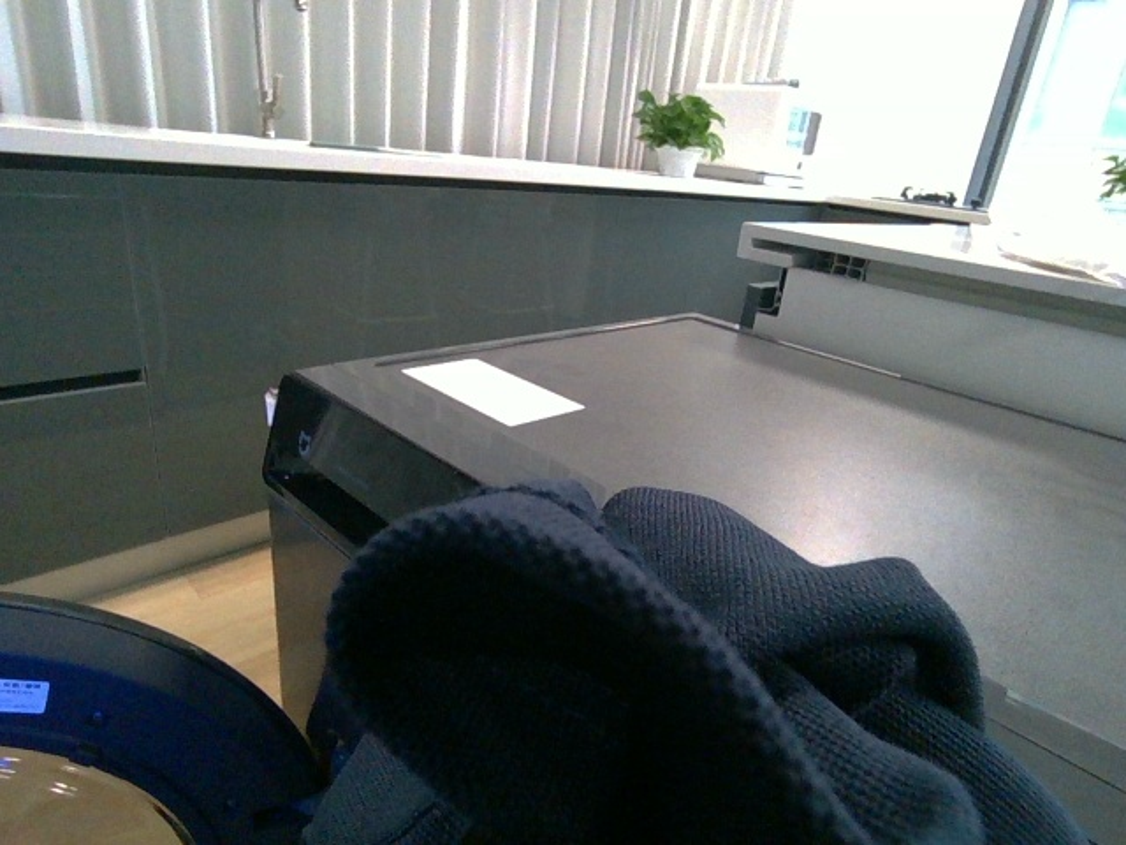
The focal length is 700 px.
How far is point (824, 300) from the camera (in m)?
0.794
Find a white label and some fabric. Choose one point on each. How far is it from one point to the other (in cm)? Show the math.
White label: pixel (475, 382), depth ≈ 53.0 cm
Fabric: pixel (533, 638), depth ≈ 6.9 cm
Difference in the image plane ≈ 8.5 cm
Depth difference = 53.0 - 6.9 = 46.1 cm
Total distance = sqrt(difference in the image plane^2 + depth difference^2) = sqrt(8.5^2 + 46.1^2) = 46.9 cm
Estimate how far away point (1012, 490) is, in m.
0.483
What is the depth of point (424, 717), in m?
0.068
